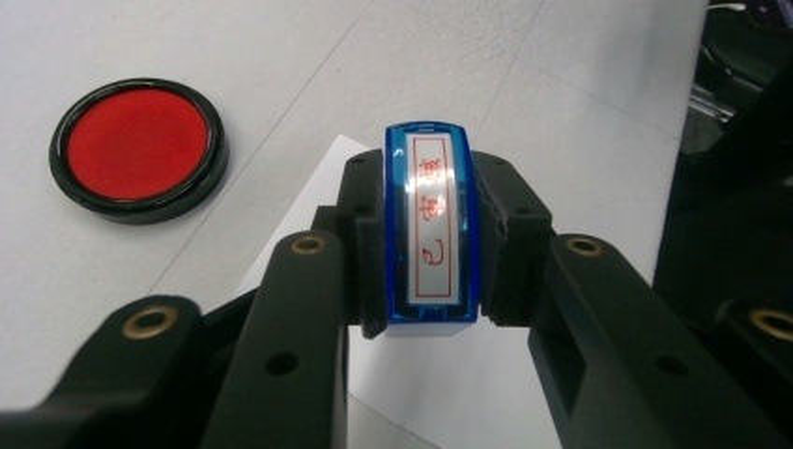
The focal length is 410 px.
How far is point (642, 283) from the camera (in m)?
0.067
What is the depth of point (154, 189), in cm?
16.4
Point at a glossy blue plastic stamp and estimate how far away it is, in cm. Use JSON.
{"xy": [431, 182], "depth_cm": 9.4}
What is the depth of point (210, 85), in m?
0.200
